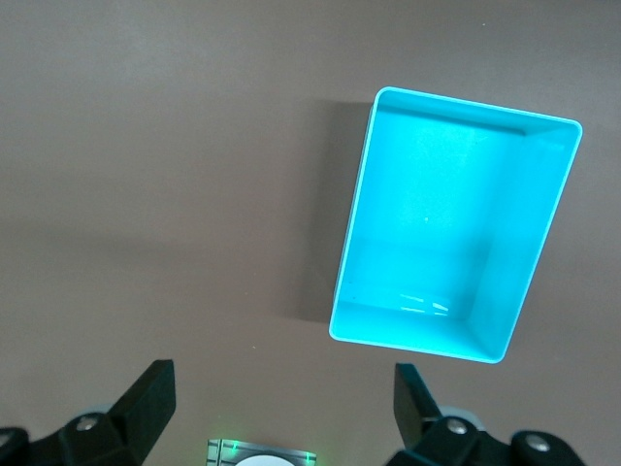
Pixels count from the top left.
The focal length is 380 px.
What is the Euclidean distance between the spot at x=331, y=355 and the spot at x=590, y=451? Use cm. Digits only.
50.3
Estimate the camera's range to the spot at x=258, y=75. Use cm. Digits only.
50.9
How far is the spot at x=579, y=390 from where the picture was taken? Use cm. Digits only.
63.3
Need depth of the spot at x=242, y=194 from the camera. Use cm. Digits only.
55.2
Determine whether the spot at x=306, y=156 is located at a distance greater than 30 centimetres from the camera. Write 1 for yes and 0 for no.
1
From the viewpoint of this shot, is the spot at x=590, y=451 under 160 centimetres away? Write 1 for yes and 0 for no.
1
